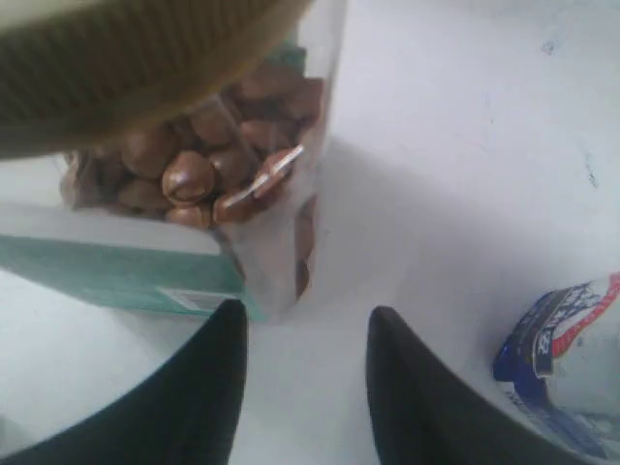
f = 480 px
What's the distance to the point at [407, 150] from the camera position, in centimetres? 21.3
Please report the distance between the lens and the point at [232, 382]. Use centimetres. 10.0
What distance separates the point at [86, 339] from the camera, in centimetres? 18.6
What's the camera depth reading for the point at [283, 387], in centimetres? 17.9
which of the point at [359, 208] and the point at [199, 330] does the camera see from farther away point at [359, 208]
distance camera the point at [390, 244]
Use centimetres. 19.8
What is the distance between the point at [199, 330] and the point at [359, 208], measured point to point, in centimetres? 11.7
